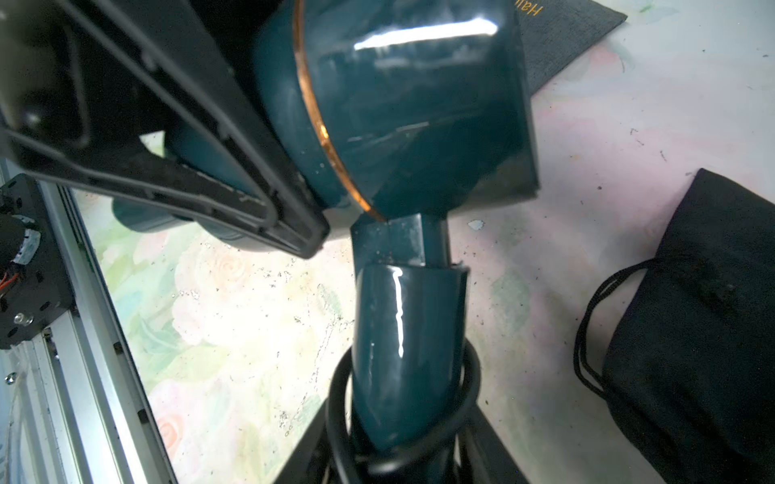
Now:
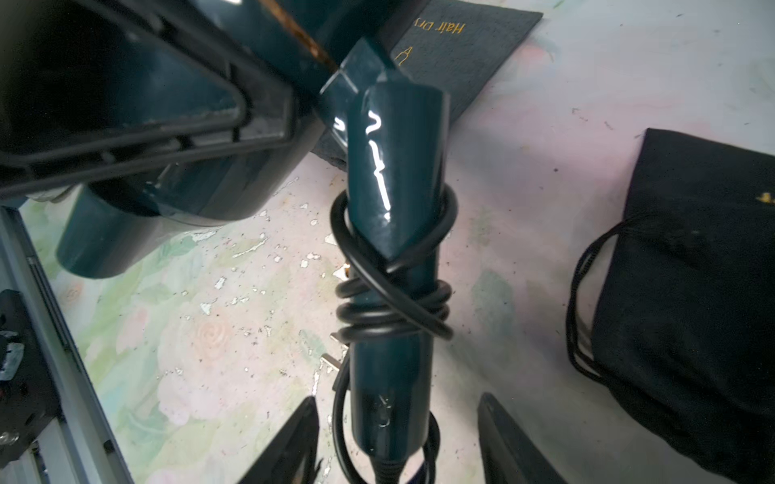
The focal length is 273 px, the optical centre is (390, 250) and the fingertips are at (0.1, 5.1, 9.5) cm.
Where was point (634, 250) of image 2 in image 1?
[663, 288]
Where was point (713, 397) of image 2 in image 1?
[713, 437]
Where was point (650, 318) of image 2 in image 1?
[668, 354]
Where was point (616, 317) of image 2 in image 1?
[634, 345]
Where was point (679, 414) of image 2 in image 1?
[675, 442]
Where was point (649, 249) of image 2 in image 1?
[678, 291]
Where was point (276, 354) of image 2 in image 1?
[293, 301]
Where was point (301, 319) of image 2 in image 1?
[321, 273]
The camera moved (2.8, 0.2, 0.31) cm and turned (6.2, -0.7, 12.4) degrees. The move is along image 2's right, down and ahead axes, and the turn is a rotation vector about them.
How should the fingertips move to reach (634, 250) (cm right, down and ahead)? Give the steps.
Match in image 1: (663, 288)
Lens distortion: small
Corrected for the turn = (663, 288) rotated by (-6.2, 0.7, -12.4) degrees = (677, 257)
Disparity in x = 677 - 634 = 43 px
Pixels from centre = 677 - 390 = 287 px
Depth = (focal length · move right - pixels from centre · move ahead) / disparity = (273 · 2.8 - 287 · 0.31) / 43 = (764.4 - 88.97) / 43 = 675.43 / 43 = 15.7 cm
Right of the camera = (x - centre x) · depth / focal length = (634 - 390) · 15.7 / 273 = 14.0 cm
Down from the camera = (y - centre y) · depth / focal length = (250 - 250) · 15.7 / 273 = 0.0 cm
From the fingertips = (right, down, depth) - fingertips = (14.0, 0.0, 15.7) - (0.1, 5.1, 9.5) = (13.9, -5.1, 6.2) cm
Between the fingers? no
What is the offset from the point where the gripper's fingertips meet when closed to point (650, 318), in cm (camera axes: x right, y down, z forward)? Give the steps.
Match in image 1: (668, 354)
Lens distortion: small
Corrected for the turn = (668, 354) rotated by (-6.2, 0.7, -12.4) degrees = (705, 324)
Disparity in x = 705 - 650 = 55 px
Pixels from centre = 705 - 390 = 315 px
Depth = (focal length · move right - pixels from centre · move ahead) / disparity = (273 · 2.8 - 315 · 0.31) / 55 = (764.4 - 97.65) / 55 = 666.75 / 55 = 12.1 cm
Right of the camera ≈ 11.5 cm
Down from the camera ≈ 2.8 cm
From the fingertips = (right, down, depth) - fingertips = (11.5, 2.8, 12.1) - (0.1, 5.1, 9.5) = (11.4, -2.3, 2.6) cm
Between the fingers? no
